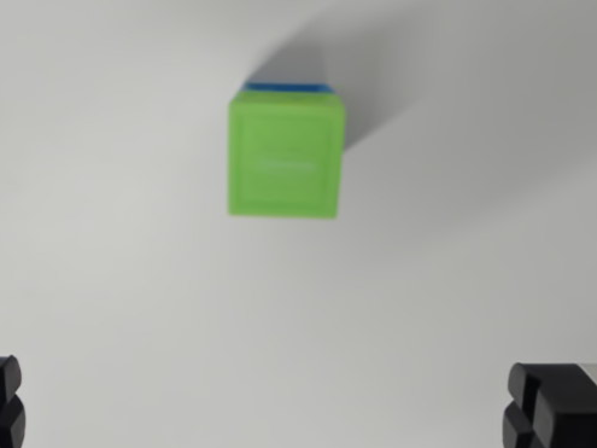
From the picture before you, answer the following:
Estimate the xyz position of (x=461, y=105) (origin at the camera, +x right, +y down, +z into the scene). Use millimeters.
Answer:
(100, -73, 381)

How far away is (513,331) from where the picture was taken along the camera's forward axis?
43.2 cm

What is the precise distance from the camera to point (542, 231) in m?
0.409

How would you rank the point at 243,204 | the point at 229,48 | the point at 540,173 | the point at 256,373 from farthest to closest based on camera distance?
1. the point at 256,373
2. the point at 540,173
3. the point at 229,48
4. the point at 243,204

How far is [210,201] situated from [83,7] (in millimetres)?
138

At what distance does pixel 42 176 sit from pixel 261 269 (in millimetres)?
154

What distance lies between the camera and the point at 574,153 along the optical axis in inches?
15.46

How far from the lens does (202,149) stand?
0.385m

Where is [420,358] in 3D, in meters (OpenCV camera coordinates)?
(0.086, 0.094, 0.436)

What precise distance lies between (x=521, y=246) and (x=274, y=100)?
0.697 ft

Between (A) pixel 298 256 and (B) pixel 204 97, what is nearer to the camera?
(B) pixel 204 97

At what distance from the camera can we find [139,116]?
378 mm

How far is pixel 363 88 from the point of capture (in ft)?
1.234

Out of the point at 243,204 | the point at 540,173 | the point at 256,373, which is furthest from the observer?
the point at 256,373

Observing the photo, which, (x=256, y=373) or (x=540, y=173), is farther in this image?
(x=256, y=373)

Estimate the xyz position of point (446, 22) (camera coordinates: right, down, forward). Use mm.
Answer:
(88, -119, 365)

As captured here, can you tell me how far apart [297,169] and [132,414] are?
0.259m

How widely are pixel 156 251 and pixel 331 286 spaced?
120 mm

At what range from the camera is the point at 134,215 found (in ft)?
1.305

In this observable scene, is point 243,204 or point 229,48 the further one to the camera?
point 229,48

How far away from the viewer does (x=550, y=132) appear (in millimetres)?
388

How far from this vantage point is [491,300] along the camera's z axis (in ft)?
1.390

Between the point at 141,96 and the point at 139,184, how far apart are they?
0.056 m
